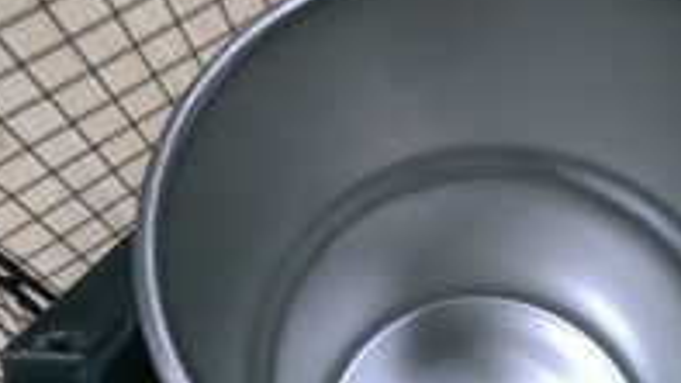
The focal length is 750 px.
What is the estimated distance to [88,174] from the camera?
0.989 ft

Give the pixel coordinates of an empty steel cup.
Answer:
(537, 281)

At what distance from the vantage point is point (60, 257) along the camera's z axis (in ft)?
0.934

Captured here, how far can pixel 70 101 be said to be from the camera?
32.1 centimetres

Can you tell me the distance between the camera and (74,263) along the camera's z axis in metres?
0.281

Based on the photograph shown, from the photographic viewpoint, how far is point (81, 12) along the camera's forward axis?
1.139 feet
